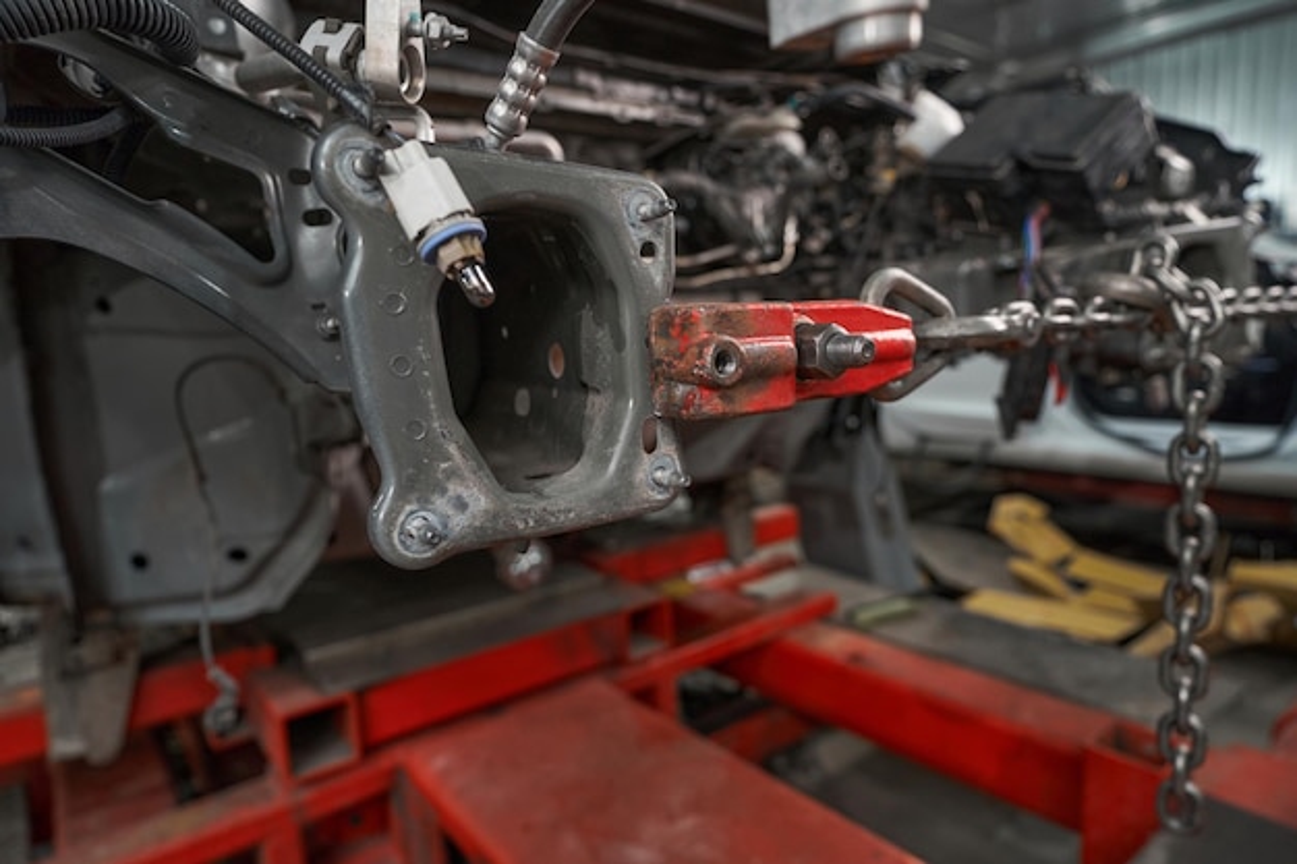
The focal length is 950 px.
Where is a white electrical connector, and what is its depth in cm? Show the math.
Position in the image: (438, 218)
Endpoints: (396, 148), (490, 303)
Size in the image = √((490 − 396)² + (303 − 148)²) = 181 px
Real size ≈ 8.2 cm
Depth = focal length × real size / size in the image = 950 × 8.2 / 181 = 43.0 cm
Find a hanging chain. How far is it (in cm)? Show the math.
Position in the image: (1188, 537)
Endpoints: (1171, 251), (1179, 831)
Size in the image = √((1179 − 1171)² + (831 − 251)²) = 580 px
Real size ≈ 41.9 cm
Depth = focal length × real size / size in the image = 950 × 41.9 / 580 = 68.6 cm
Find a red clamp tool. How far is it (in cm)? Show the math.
Position in the image: (771, 355)
Endpoints: (653, 365), (914, 342)
Size in the image = √((914 − 653)² + (365 − 342)²) = 262 px
Real size ≈ 13.3 cm
Depth = focal length × real size / size in the image = 950 × 13.3 / 262 = 48.2 cm
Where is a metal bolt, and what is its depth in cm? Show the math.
Position in the image: (831, 351)
Endpoints: (798, 349), (875, 351)
Size in the image = √((875 − 798)² + (351 − 349)²) = 77 px
Real size ≈ 3.9 cm
Depth = focal length × real size / size in the image = 950 × 3.9 / 77 = 48.1 cm
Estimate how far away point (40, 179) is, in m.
0.489
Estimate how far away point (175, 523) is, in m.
0.929
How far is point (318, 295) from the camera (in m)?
0.546
